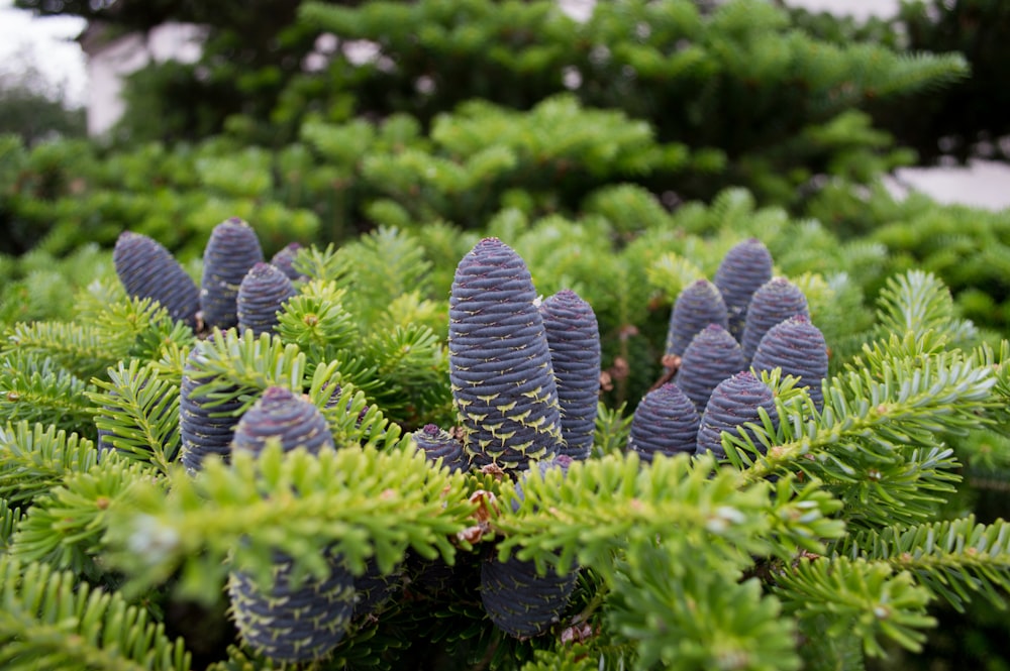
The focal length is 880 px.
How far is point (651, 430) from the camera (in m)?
0.260
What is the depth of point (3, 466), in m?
0.234
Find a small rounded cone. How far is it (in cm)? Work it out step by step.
Position in the image: (742, 280)
Endpoints: (729, 331), (752, 238)
Apparent size = √((752 − 729)² + (331 − 238)²) = 96 px
Physical size ≈ 3.7 cm
Distance = focal length × physical size ÷ apparent size = 880 × 3.7 ÷ 96 = 33.9 cm
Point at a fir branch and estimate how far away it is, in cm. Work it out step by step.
Position in the image: (288, 516)
Endpoints: (106, 537), (464, 497)
Apparent size = √((464 − 106)² + (537 − 497)²) = 360 px
Physical size ≈ 6.9 cm
Distance = focal length × physical size ÷ apparent size = 880 × 6.9 ÷ 360 = 16.9 cm
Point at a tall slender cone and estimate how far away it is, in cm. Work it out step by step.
Position in the image: (283, 600)
Endpoints: (279, 386), (297, 661)
Apparent size = √((297 − 279)² + (661 − 386)²) = 276 px
Physical size ≈ 6.1 cm
Distance = focal length × physical size ÷ apparent size = 880 × 6.1 ÷ 276 = 19.4 cm
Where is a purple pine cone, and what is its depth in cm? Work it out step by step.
Position in the image: (501, 361)
Endpoints: (485, 238), (517, 468)
Apparent size = √((517 − 485)² + (468 − 238)²) = 232 px
Physical size ≈ 6.2 cm
Distance = focal length × physical size ÷ apparent size = 880 × 6.2 ÷ 232 = 23.5 cm
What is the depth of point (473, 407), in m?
0.236
